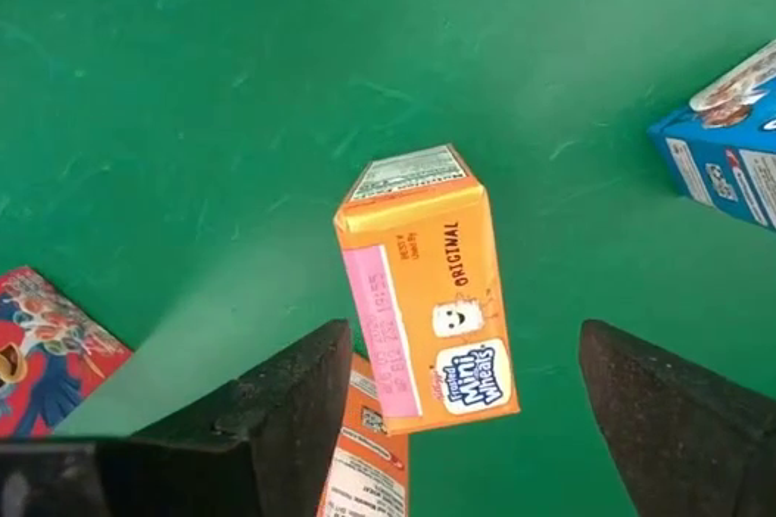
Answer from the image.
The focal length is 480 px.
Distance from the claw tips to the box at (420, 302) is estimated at 3 centimeters.
